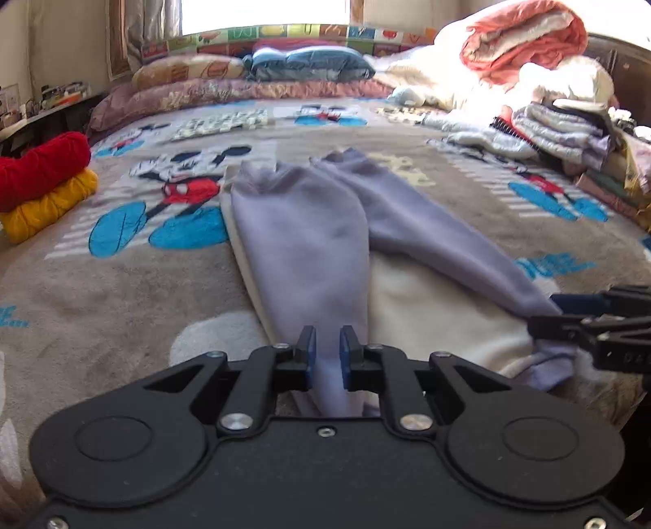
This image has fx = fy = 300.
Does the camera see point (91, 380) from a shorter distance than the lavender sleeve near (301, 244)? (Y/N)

Y

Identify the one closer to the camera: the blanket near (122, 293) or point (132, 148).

blanket near (122, 293)

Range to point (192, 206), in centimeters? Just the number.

32.9

